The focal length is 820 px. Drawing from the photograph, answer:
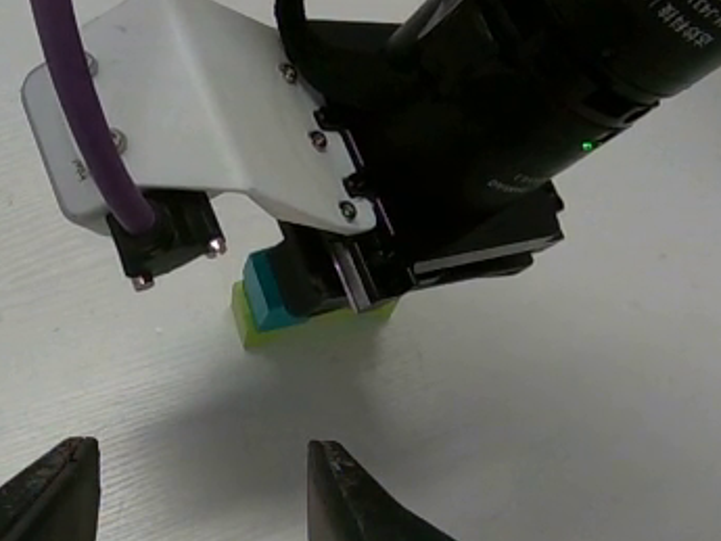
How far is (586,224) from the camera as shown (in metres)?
0.454

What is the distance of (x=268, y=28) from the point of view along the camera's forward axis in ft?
0.721

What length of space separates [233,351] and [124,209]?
0.225 meters

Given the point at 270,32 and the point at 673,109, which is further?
the point at 673,109

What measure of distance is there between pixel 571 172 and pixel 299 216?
30.0 centimetres

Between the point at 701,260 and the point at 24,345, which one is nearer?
the point at 24,345

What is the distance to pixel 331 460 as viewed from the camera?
5.08 inches

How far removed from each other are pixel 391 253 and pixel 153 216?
6.8 centimetres

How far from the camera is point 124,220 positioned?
0.555 feet

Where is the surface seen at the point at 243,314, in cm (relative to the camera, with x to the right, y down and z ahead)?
(-5.3, 2.0, 37.2)

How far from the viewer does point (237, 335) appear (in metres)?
0.390

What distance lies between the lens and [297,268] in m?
0.221

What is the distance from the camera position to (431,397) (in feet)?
1.298

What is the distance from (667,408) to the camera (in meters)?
0.418

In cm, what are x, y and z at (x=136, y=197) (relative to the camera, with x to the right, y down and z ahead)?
(-4.6, -1.5, 16.7)

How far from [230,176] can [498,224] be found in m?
0.096

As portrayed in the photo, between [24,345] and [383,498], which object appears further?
[24,345]
